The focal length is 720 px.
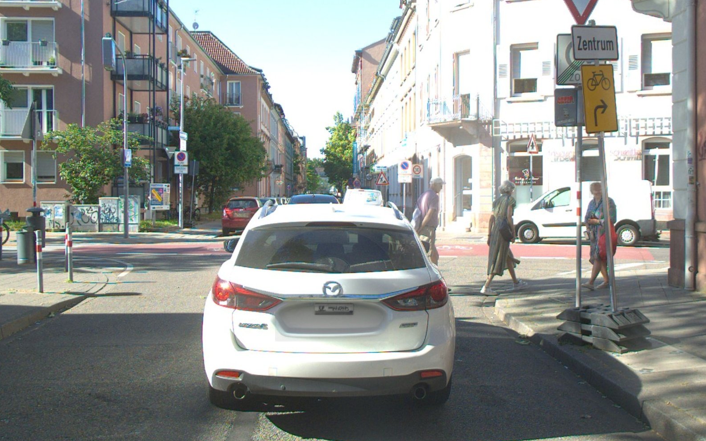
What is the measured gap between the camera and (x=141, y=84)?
38.3 metres

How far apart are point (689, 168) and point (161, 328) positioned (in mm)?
7386

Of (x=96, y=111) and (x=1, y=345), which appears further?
(x=96, y=111)

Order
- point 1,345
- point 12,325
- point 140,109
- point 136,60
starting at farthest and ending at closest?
point 140,109, point 136,60, point 12,325, point 1,345

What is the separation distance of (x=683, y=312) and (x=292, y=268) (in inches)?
220

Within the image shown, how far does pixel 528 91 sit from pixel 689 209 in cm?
2436

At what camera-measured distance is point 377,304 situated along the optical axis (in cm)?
457

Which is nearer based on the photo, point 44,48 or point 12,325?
point 12,325

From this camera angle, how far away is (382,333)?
4566mm

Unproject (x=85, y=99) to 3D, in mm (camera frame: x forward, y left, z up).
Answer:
(31848, 11843, 5095)

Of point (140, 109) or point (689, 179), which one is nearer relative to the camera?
point (689, 179)

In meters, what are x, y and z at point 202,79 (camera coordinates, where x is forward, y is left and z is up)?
(58.12, 12.21, 10.86)

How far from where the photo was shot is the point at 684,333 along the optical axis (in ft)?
23.6

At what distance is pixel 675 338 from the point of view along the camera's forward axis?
7.06m

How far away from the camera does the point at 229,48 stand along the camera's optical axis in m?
71.3

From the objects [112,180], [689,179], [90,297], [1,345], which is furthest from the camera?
[112,180]

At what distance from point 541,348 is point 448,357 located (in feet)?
10.9

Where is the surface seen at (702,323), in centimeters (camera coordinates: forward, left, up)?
(756, -366, -103)

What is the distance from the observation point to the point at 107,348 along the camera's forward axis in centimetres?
748

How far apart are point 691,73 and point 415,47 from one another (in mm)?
32390

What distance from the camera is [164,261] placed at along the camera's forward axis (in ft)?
52.7

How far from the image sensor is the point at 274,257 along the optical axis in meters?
4.67

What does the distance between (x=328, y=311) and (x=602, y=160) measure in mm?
24894
